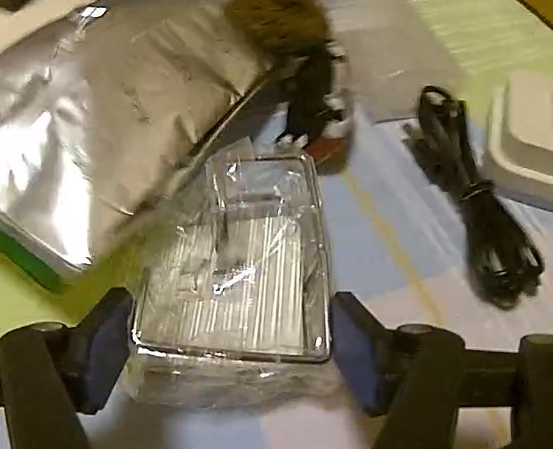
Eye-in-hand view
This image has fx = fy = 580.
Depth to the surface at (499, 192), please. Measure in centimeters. 23.6
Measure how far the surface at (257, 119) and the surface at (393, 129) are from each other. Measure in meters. 0.062
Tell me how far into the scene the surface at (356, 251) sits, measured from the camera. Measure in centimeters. 21.5
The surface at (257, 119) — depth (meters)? 0.247
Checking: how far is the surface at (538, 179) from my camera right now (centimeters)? 22.1
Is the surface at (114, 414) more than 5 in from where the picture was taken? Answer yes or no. yes
